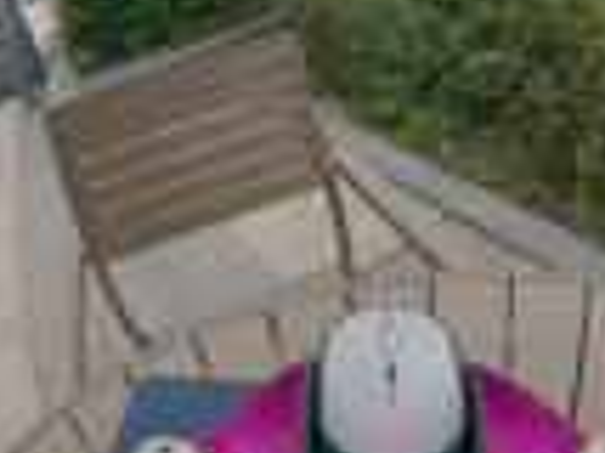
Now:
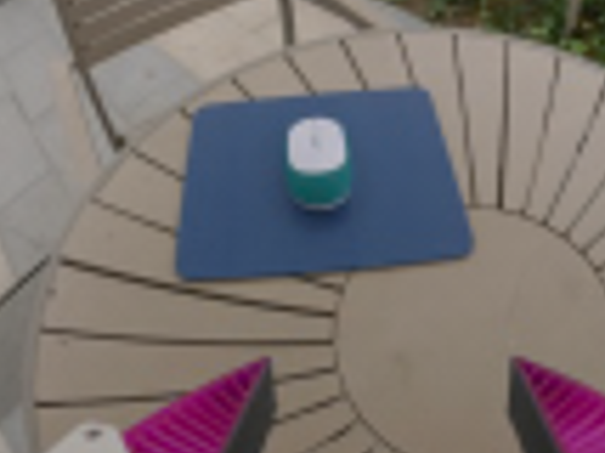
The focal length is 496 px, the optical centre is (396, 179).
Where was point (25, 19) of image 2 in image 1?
hidden
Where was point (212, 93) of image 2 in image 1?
[168, 355]
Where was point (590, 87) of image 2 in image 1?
out of view
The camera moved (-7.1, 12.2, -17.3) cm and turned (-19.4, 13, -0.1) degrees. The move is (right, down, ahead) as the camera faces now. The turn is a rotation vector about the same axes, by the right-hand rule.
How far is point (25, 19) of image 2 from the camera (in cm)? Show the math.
In image 1: hidden, so can't triangulate
Depth by eye ≈ 183.2 cm
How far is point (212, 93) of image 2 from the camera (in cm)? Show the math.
In image 1: (168, 355)
Lens distortion: too large to triangulate
Depth by eye ≈ 51.9 cm
